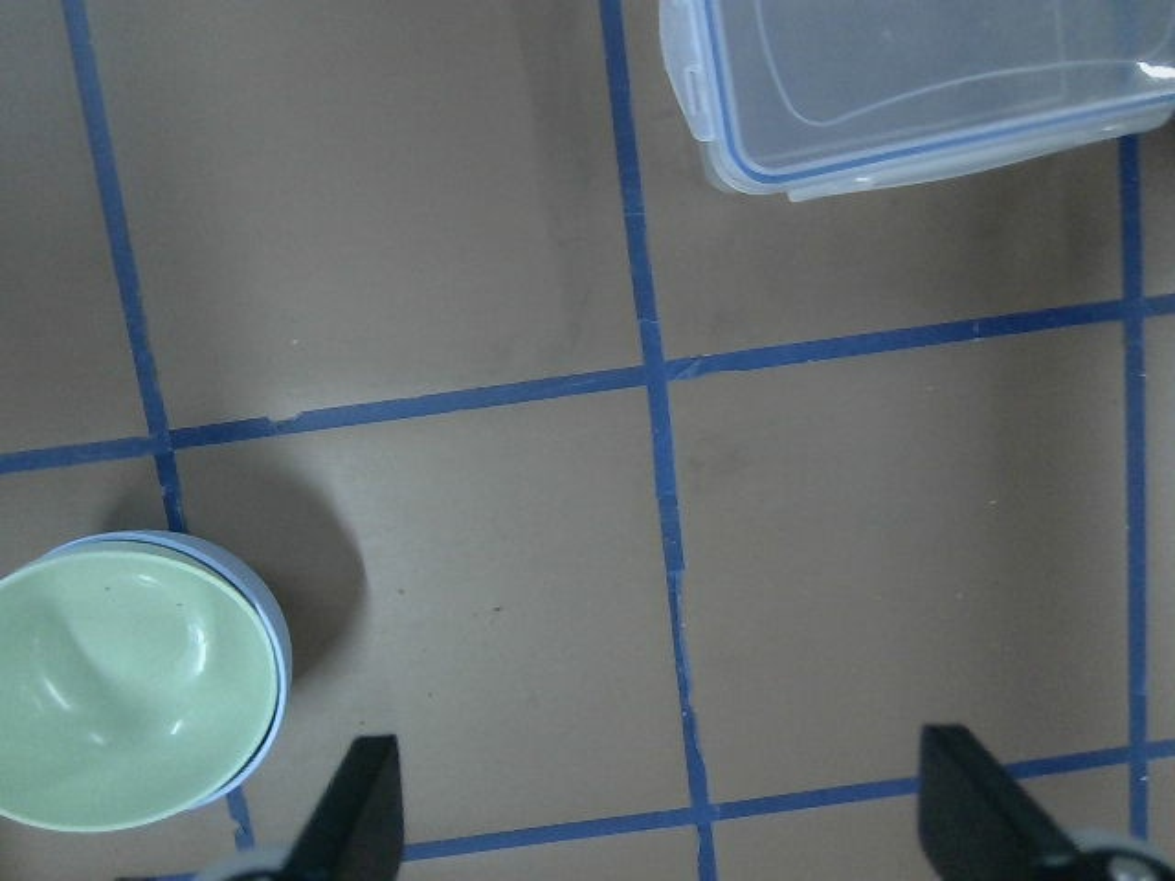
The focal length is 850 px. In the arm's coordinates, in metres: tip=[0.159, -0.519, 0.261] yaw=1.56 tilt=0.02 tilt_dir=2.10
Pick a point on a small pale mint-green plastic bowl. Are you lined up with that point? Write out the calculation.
Small pale mint-green plastic bowl: pixel (136, 659)
Where the gripper would land: (607, 502)
Offset right in the picture ≈ -0.235 m
Offset up in the picture ≈ -0.073 m
Picture right, in the arm's axes = (cos(yaw), sin(yaw)) = (cos(1.56), sin(1.56)) = (0.011, 1.000)
Picture up, in the arm's axes = (-sin(yaw), cos(yaw)) = (-1.000, 0.011)
Move = offset right * picture right + offset up * picture up = -0.235 * (0.011, 1.000) + (-0.073) * (-1.000, 0.011) = (0.070, -0.236) m
Target = tip + move = (0.159, -0.519) + (0.070, -0.236) = (0.229, -0.755) m
Distance to move = sqrt(0.070^2 + (-0.236)^2) = 0.246 m
Lined up (within 0.02 m)? 0.246 >= 0.02, so no
